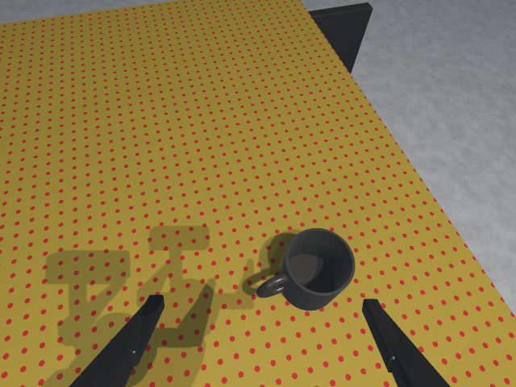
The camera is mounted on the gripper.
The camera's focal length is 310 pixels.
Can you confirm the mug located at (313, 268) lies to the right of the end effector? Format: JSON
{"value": true}
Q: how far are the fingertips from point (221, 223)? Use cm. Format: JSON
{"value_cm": 32.6}
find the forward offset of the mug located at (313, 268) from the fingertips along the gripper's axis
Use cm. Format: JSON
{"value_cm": 25.5}
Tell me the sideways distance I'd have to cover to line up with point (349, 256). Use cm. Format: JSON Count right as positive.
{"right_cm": 9.8}
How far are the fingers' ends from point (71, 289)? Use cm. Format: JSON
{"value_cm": 37.1}
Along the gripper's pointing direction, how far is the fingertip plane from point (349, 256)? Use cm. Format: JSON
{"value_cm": 20.0}
